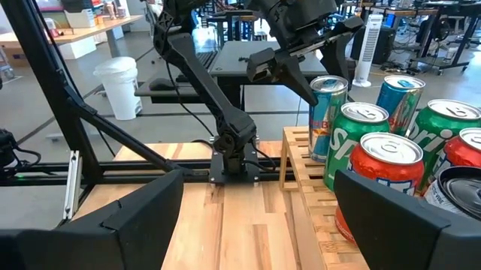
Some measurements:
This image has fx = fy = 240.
<question>is the orange-red can at pixel (386, 156) farther than 8 centimeters from the gripper fingertips, measured straight-line? Format: JSON</question>
<answer>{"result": true}</answer>
<question>gripper right or left of the front-row green can at pixel (361, 119)? Format: JSON</question>
<answer>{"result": "left"}</answer>
